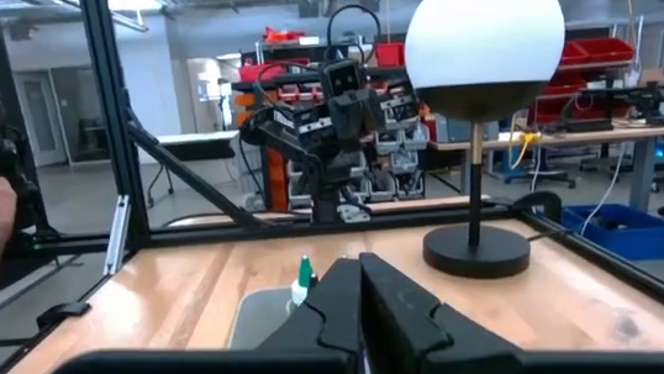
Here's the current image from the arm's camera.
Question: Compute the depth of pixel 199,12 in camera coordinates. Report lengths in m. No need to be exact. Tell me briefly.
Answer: Looks like 4.8 m.

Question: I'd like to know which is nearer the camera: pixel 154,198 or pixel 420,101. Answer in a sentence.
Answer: Pixel 420,101 sits closer.

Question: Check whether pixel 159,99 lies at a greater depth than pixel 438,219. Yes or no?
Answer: Yes.

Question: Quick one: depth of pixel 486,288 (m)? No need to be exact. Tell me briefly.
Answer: 0.5 m from the camera.

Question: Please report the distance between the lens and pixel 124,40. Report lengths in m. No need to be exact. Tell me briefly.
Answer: Roughly 4.7 m from the viewpoint.

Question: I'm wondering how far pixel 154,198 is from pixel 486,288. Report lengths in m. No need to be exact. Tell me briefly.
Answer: About 4.6 m apart.

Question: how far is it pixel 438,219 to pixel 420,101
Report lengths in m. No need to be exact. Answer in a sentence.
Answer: That's roughly 0.3 m.

